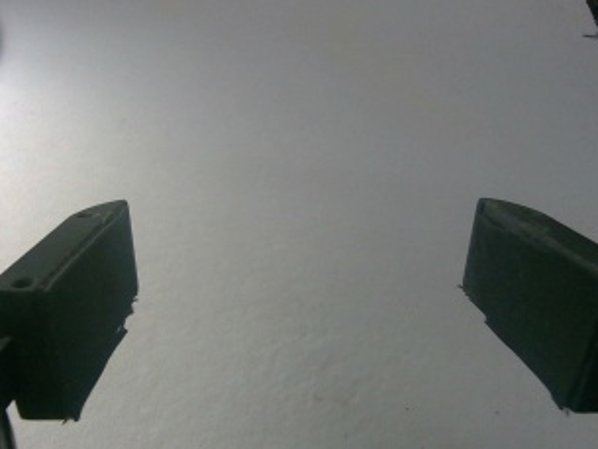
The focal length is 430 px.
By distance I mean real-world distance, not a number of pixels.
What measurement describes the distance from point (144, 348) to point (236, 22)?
0.188 metres

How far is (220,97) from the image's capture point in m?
0.206

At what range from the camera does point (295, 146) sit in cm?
19.1

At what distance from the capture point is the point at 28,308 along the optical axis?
6.1 cm

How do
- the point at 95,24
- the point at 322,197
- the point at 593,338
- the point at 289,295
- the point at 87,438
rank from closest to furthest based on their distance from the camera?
the point at 593,338 < the point at 87,438 < the point at 289,295 < the point at 322,197 < the point at 95,24

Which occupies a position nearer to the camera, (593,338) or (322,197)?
(593,338)

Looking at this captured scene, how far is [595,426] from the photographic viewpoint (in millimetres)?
136

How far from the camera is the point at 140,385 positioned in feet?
0.428

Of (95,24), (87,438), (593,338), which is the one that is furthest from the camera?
(95,24)

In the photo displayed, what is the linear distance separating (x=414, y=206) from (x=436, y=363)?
6.3cm

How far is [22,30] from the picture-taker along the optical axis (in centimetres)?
22.5

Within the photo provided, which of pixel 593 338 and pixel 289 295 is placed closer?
pixel 593 338

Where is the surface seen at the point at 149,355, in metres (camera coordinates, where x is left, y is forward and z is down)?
(0.049, 0.136, 0.043)

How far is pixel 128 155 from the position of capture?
0.181m

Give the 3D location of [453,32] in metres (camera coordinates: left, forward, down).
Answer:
(-0.087, 0.248, -0.109)

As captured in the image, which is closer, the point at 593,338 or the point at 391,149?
the point at 593,338

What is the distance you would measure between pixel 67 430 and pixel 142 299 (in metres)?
0.045

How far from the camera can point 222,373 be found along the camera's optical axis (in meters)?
0.135

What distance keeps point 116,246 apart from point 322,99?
0.149 meters

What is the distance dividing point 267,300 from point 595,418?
0.108 metres

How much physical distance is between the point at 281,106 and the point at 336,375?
126 mm

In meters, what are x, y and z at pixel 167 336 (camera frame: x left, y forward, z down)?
(0.044, 0.140, 0.037)

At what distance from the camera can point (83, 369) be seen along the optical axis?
0.071 m
